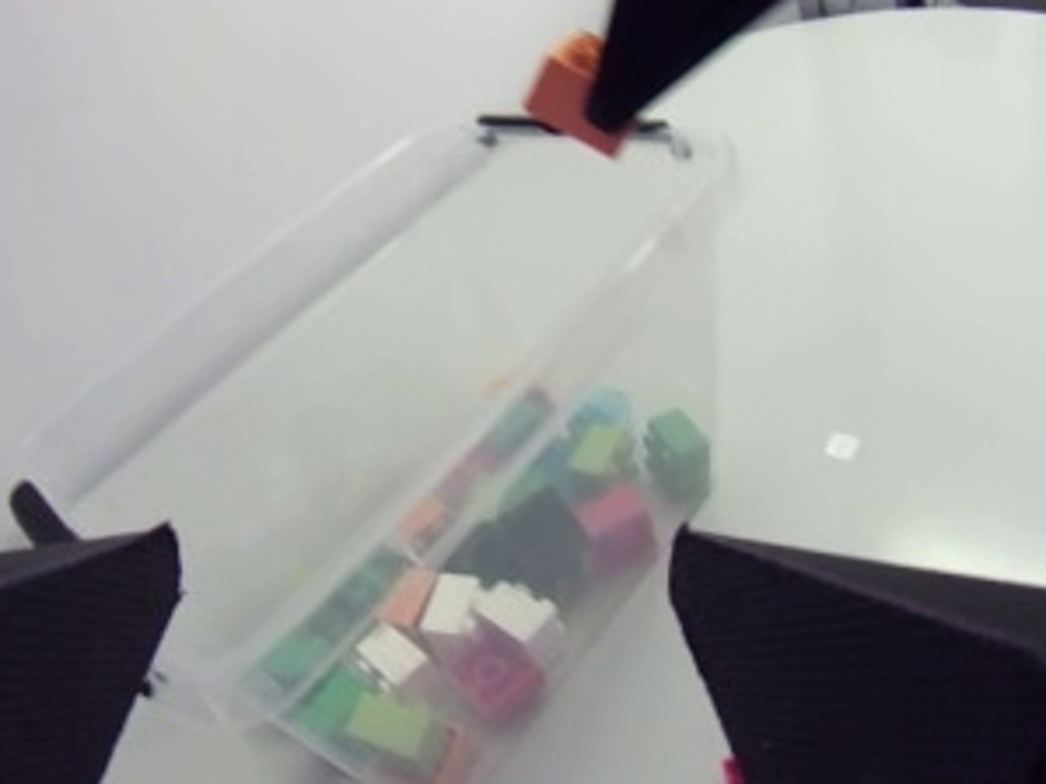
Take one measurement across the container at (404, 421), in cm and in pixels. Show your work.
Physical size ≈ 23.1 cm
Edge pixels: (284, 236), (603, 626)
Apparent size = √((603 - 284)² + (626 - 236)²) = 504 px
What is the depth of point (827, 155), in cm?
59.1
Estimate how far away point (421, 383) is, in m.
0.425
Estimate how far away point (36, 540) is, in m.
0.238
